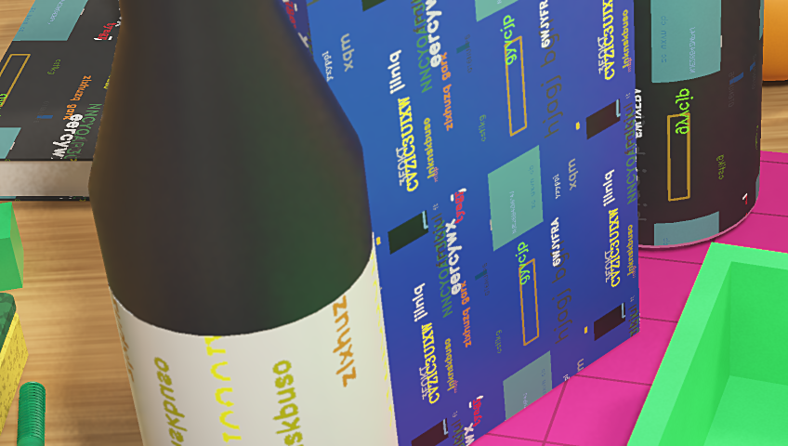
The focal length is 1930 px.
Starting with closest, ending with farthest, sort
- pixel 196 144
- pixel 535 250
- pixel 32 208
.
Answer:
pixel 196 144 < pixel 535 250 < pixel 32 208

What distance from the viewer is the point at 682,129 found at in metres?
0.58

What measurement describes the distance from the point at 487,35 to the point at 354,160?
81 mm

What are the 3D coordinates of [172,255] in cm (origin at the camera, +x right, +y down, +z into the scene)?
(-4.6, 0.7, 39.8)

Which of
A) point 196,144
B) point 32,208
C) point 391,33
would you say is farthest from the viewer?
point 32,208

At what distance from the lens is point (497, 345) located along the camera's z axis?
53.3cm

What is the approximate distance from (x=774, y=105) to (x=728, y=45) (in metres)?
0.11

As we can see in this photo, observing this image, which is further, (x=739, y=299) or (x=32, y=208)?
(x=32, y=208)

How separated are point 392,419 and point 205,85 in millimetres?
109

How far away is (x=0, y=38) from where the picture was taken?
761 mm

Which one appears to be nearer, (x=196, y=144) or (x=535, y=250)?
(x=196, y=144)

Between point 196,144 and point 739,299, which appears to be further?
point 739,299

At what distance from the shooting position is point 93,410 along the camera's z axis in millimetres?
572

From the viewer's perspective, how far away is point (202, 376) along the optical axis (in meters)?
0.42

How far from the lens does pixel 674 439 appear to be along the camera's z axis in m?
0.49

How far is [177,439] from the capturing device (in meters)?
0.43

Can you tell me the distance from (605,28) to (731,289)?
84 millimetres

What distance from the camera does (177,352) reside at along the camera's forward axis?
414mm

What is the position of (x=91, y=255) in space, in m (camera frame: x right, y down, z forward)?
(-0.099, 0.011, 0.636)

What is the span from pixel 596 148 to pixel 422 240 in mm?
63

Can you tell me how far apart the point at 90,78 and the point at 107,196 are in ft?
0.97

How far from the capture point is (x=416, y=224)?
1.609ft

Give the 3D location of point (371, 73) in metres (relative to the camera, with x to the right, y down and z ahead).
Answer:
(-0.005, -0.035, 0.458)
